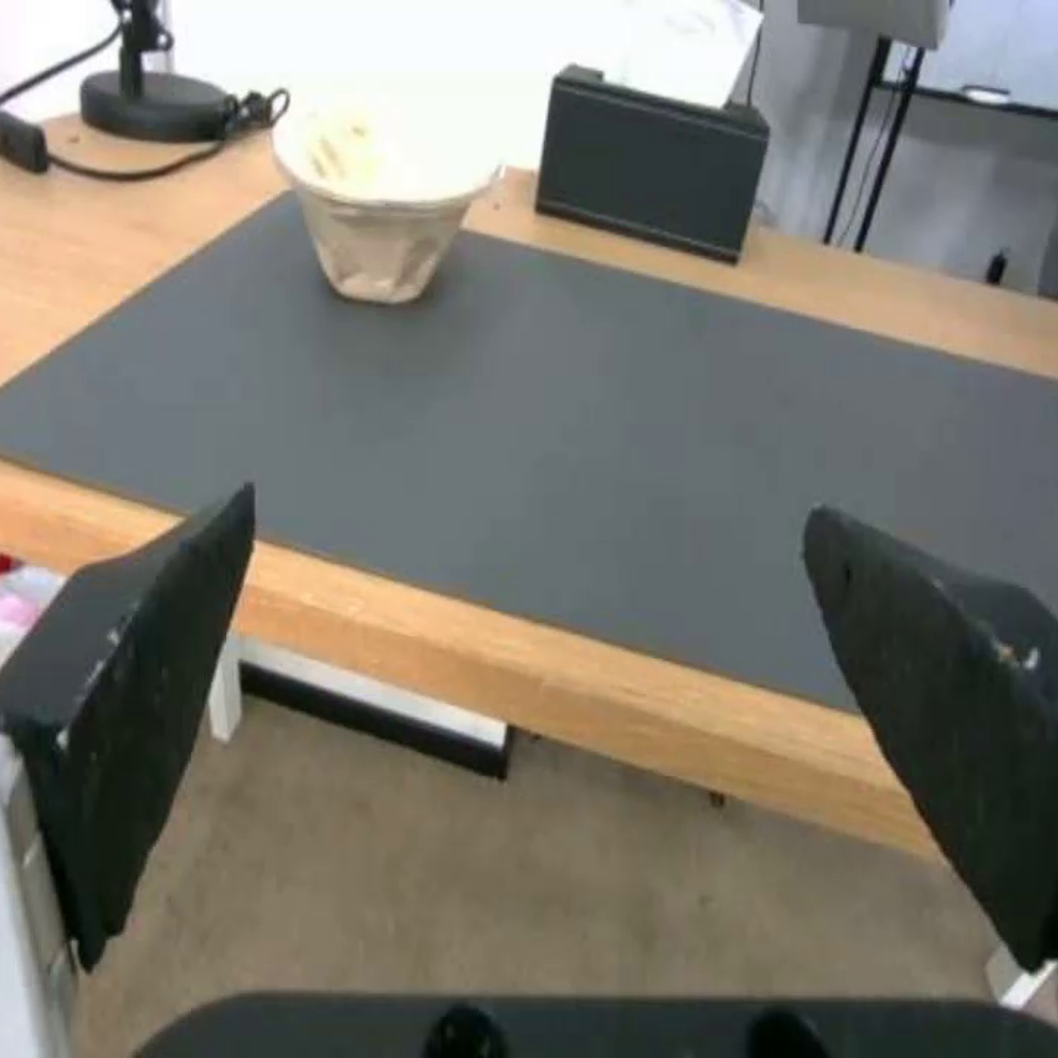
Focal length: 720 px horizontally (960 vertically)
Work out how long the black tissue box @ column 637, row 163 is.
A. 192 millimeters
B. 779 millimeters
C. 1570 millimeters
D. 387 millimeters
A
